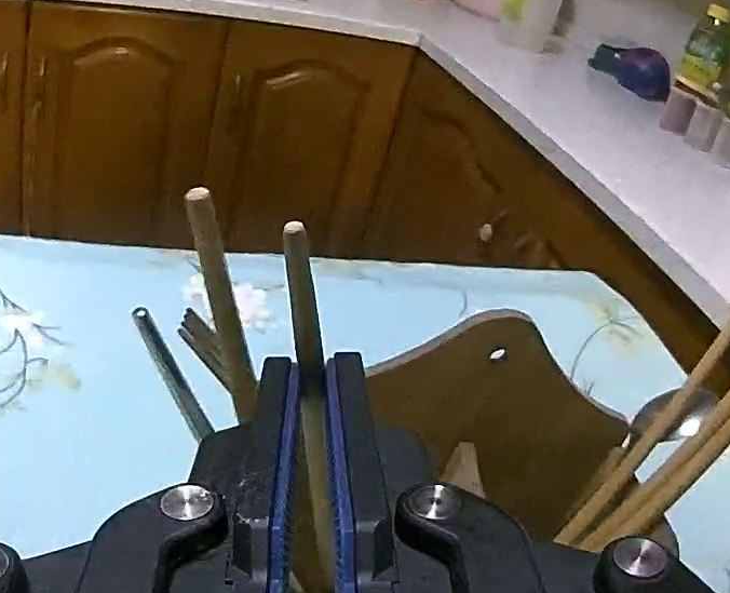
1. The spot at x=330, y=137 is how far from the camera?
~125.8 cm.
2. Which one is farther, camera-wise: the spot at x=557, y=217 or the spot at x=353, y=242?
The spot at x=353, y=242.
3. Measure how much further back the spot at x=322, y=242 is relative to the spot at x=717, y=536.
~102.3 cm.
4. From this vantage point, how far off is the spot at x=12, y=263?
~42.6 cm.
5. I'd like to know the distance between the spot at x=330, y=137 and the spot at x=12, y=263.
~89.9 cm.
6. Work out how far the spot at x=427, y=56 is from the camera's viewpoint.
~114.9 cm.
